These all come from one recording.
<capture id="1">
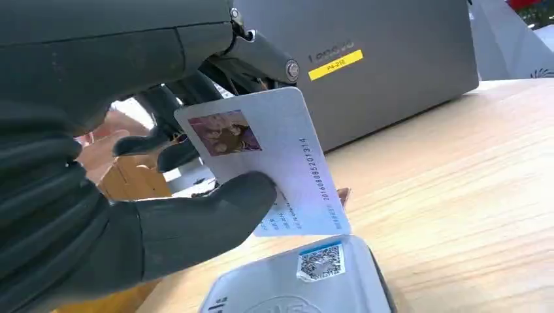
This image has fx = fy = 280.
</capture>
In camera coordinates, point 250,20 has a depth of 35.2 cm.
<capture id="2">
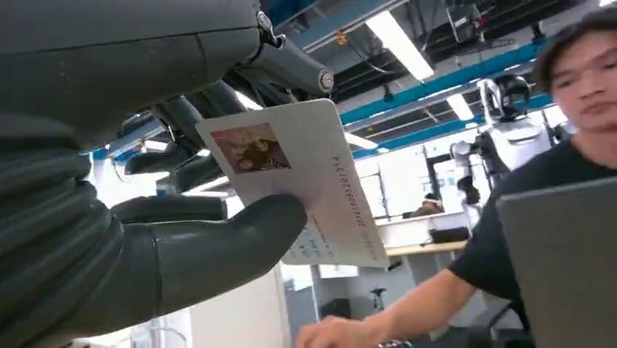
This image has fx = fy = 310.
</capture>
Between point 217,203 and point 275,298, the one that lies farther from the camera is point 217,203.
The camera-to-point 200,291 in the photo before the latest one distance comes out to 21.9 cm.
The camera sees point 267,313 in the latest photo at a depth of 55.9 cm.
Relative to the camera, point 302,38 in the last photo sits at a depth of 259.1 cm.
